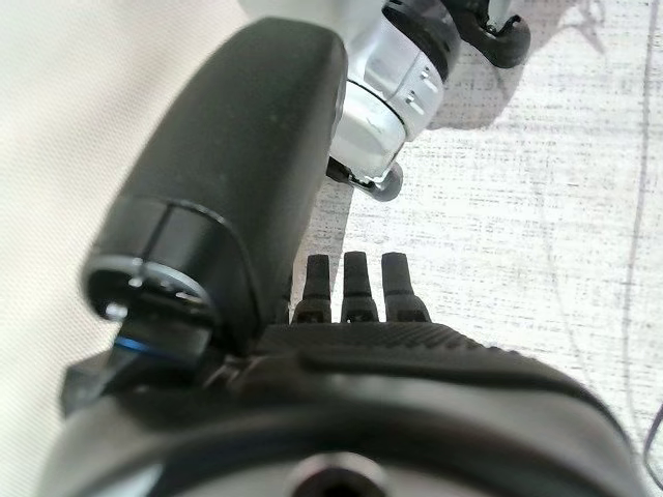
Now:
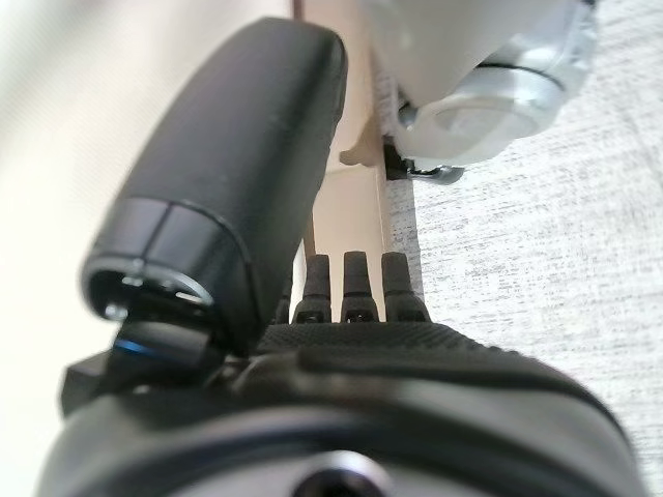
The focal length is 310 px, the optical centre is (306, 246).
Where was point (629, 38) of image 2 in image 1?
[564, 126]
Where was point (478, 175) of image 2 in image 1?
[408, 202]
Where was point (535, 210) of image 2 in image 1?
[443, 247]
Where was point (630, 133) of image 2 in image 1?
[538, 205]
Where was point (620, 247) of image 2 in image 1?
[499, 298]
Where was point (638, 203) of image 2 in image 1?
[525, 266]
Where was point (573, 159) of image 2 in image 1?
[486, 213]
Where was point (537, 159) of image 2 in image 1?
[458, 204]
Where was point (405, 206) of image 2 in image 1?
[341, 210]
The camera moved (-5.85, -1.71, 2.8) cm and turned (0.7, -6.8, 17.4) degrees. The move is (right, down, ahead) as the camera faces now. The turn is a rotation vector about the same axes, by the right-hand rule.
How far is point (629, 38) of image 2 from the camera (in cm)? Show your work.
Match in image 1: (564, 126)
Lens distortion: too large to triangulate
Depth by eye: about 40.4 cm
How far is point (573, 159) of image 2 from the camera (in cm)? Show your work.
Match in image 1: (486, 213)
Lens distortion: small
Without the rotation = (486, 213) rotated by (-0.7, 6.8, -17.4) degrees = (518, 152)
Parallax in x = 518 - 573 = -55 px
Pixels from centre = 518 - 306 = 212 px
Depth = (focal length * move right - pixels from centre * move ahead) / parallax = (310 * (-5.85) - 212 * 2.8) / (-55) = (-1813.5 - 593.6) / (-55) = -2407.1 / (-55) = 43.8 cm
